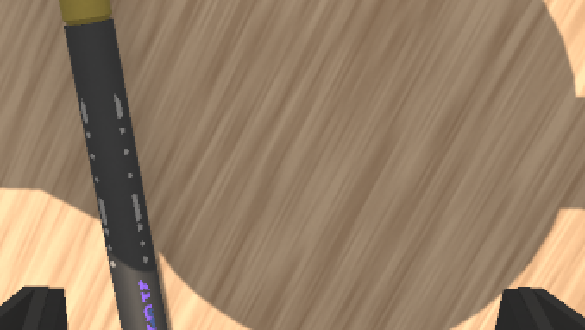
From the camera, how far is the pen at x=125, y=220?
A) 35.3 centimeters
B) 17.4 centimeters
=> B
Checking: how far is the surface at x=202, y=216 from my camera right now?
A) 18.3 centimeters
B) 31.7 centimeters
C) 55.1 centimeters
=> A
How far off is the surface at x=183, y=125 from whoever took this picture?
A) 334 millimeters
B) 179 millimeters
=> B
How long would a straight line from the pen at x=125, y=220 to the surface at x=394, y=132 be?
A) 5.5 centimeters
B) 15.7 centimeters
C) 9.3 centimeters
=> A
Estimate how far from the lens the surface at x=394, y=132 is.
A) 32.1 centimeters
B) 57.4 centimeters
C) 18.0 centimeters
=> C
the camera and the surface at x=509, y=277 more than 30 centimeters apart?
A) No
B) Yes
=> A
